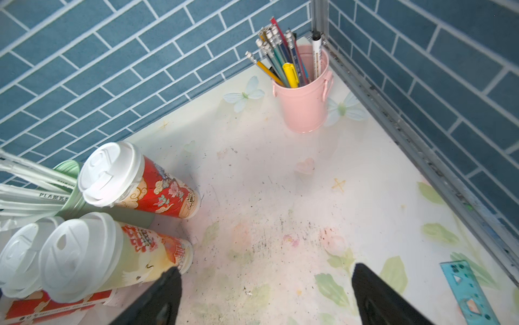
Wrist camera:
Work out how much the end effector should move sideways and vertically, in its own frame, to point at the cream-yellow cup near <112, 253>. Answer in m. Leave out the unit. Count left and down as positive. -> (0.170, 0.083)
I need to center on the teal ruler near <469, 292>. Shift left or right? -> right
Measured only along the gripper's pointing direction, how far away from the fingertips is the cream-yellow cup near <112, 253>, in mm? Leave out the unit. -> 79
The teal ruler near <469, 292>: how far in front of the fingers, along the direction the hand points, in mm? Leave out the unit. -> 80
